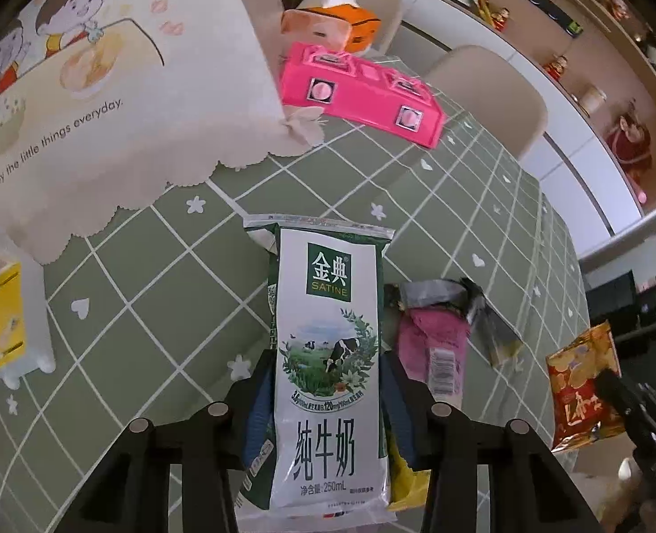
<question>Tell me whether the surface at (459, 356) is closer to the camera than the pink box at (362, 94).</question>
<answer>Yes</answer>
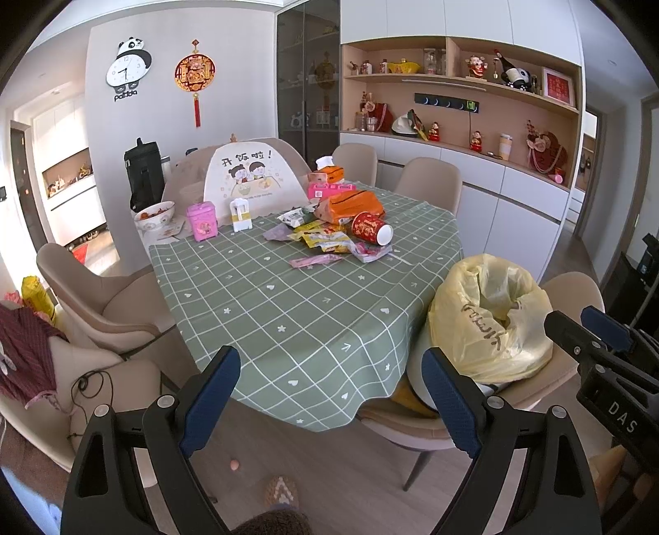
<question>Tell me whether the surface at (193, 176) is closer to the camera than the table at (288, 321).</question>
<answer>No</answer>
